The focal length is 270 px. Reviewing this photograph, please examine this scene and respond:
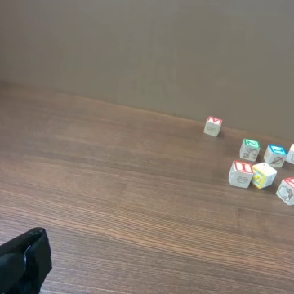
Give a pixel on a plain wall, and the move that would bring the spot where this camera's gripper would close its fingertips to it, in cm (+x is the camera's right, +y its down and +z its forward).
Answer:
(203, 49), offset (10.9, -23.9, 45.3)

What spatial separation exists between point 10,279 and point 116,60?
569 millimetres

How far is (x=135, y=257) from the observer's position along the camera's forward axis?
28.7cm

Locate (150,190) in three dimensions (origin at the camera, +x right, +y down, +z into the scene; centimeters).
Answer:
(0.5, 6.3, 38.5)

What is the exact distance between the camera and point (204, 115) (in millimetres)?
618

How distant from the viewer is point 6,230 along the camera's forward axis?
30.3cm

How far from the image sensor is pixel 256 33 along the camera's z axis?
1.674ft

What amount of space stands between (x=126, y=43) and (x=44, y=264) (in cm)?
54.8

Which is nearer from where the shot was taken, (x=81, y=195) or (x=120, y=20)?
(x=81, y=195)

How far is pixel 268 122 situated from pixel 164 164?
0.999ft

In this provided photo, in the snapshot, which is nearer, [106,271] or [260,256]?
[106,271]

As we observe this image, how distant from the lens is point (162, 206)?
0.36 meters

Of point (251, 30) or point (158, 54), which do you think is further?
point (158, 54)

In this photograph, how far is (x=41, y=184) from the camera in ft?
1.22

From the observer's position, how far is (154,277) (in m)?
0.27

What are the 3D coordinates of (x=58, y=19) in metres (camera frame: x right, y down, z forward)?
(-0.184, -0.269, 0.584)

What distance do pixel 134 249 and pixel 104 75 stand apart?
435 mm

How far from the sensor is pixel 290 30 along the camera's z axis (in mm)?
494
